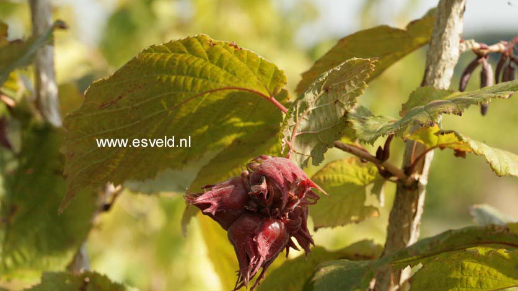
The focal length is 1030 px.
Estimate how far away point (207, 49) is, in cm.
43.0
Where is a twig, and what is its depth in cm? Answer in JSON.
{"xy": [376, 162], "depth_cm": 43.3}
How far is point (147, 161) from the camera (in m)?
0.474
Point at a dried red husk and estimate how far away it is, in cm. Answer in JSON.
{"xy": [261, 213], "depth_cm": 37.1}
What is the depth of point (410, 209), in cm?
45.7
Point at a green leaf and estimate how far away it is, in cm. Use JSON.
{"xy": [175, 109], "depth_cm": 45.2}
